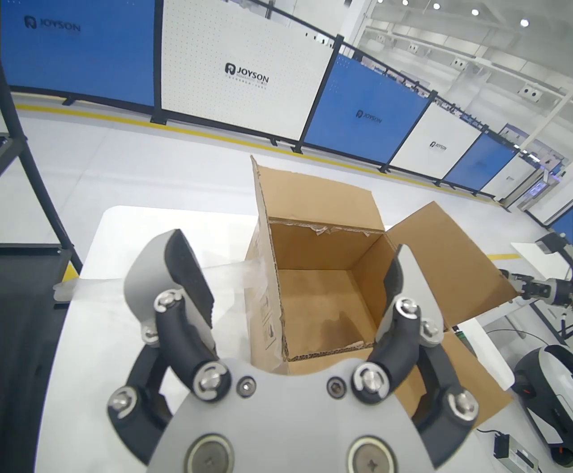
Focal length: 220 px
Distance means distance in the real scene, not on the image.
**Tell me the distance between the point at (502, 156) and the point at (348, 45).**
3.68 m.

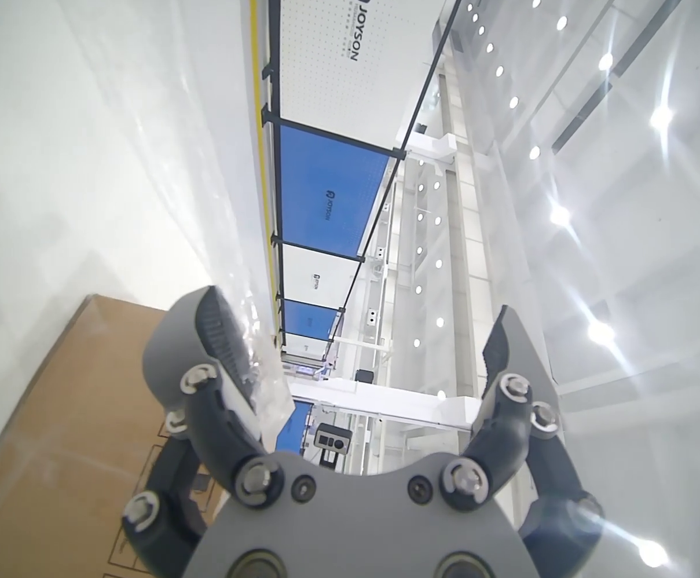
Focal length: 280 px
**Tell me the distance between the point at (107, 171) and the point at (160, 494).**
0.26 m.

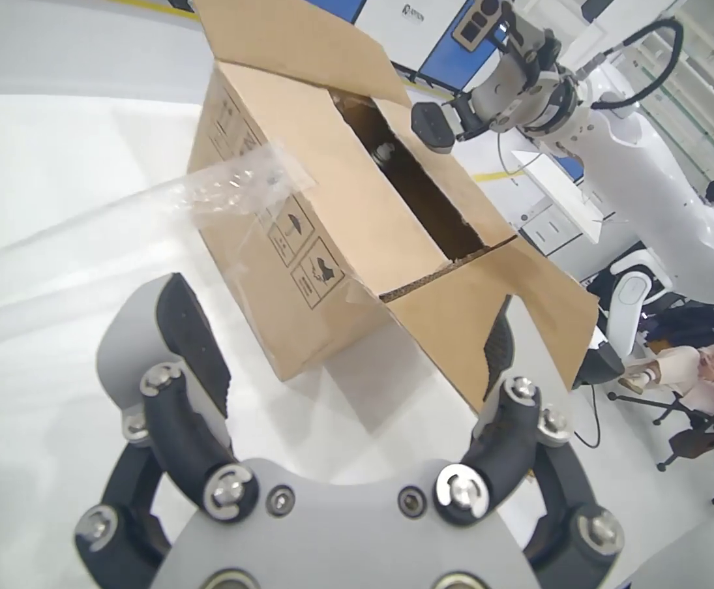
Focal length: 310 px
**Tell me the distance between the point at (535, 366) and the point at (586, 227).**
1.74 m.

